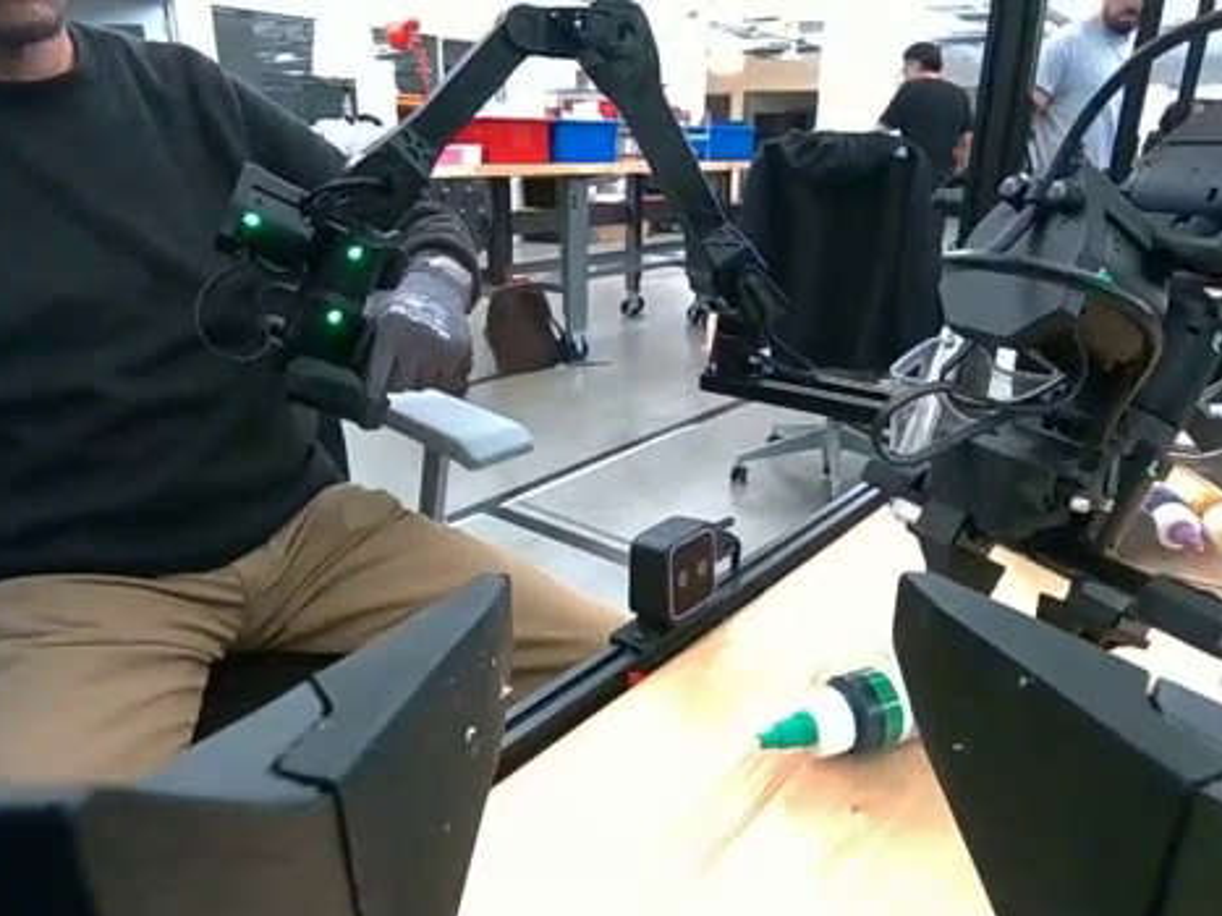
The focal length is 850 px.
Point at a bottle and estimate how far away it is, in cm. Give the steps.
Location: (851, 718)
Endpoints: (825, 683), (842, 752)
Apparent span = √((842 − 825)² + (752 − 683)²) = 71 px
True span ≈ 2.8 cm
Depth = focal length × true span / apparent span = 850 × 2.8 / 71 = 33.5 cm
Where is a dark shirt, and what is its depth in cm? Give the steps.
Location: (14, 205)
Endpoints: (71, 74), (71, 571)
Apparent span = 571 − 74 = 497 px
True span ≈ 37.6 cm
Depth = focal length × true span / apparent span = 850 × 37.6 / 497 = 64.3 cm
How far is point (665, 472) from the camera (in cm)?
289.6
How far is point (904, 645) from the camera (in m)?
0.10
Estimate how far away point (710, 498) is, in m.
2.68
